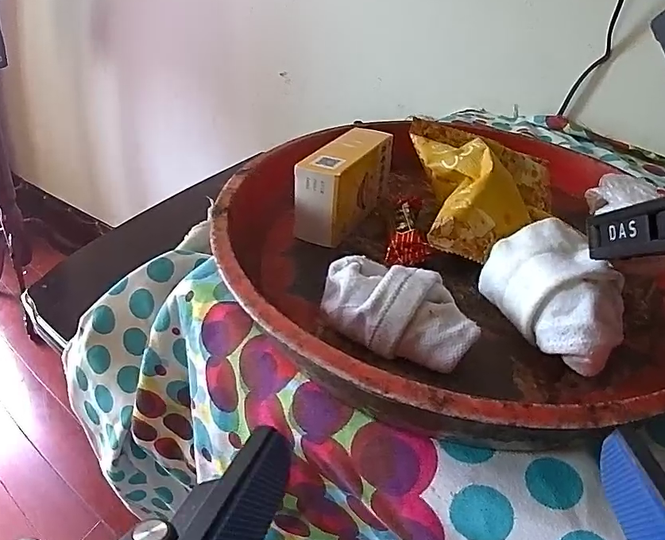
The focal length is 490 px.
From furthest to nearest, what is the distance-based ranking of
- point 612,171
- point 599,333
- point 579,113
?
1. point 579,113
2. point 612,171
3. point 599,333

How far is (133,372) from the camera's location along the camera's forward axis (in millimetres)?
386

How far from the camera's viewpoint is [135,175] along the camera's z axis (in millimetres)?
1170

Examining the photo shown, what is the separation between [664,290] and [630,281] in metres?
0.026

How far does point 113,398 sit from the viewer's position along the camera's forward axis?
38.2 cm

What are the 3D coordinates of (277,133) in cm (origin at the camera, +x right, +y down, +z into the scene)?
(-10.2, -23.6, 83.0)

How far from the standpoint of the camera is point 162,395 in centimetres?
32.3

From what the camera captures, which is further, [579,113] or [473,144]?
[579,113]

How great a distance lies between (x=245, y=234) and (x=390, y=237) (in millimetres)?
95

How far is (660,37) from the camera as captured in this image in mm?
138

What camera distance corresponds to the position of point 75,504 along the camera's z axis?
752 millimetres

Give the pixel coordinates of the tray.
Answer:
(262,304)

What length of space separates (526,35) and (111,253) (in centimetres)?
57.6

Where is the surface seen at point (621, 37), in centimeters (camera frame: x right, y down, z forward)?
(31.8, -28.1, 44.9)

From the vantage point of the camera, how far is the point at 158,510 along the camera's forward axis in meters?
0.471

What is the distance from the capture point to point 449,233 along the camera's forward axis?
10.31 inches

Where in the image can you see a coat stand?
[7, 230]

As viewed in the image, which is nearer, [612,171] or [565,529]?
[565,529]

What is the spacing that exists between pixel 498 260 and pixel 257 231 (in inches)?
5.83
